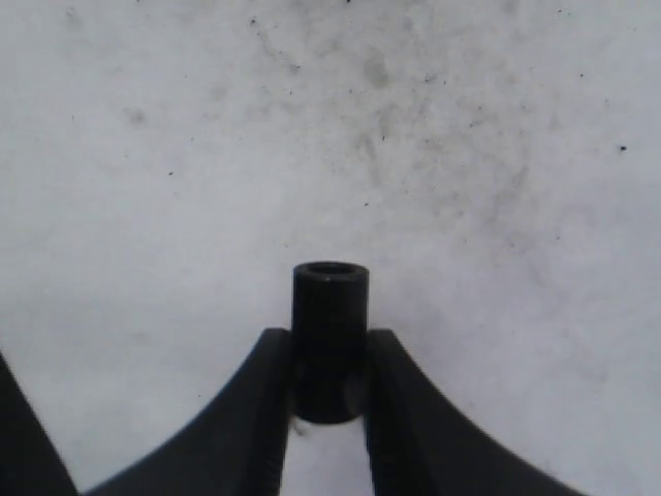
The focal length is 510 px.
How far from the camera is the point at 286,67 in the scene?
0.28 metres

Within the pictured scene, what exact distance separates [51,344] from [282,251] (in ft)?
0.44

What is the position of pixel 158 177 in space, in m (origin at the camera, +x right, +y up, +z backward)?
(-0.094, 0.026, -0.276)

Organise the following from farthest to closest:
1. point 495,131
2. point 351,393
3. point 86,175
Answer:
point 495,131
point 86,175
point 351,393

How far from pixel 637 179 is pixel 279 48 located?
22.4 centimetres

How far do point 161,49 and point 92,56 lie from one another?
36 mm

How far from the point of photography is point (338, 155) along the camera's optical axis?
28.5cm

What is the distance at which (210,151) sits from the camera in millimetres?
278

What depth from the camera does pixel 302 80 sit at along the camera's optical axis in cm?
28.0

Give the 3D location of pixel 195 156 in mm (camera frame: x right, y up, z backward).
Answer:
(-75, 38, -277)

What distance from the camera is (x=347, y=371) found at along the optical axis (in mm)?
112

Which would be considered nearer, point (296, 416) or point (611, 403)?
point (296, 416)

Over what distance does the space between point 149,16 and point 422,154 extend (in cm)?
16.6

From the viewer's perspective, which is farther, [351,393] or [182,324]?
[182,324]

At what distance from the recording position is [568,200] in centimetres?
30.1

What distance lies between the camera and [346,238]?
0.29 metres

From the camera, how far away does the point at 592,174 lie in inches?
11.86

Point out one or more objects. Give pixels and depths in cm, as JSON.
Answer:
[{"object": "short black sleeve", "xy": [331, 295], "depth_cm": 11.1}]
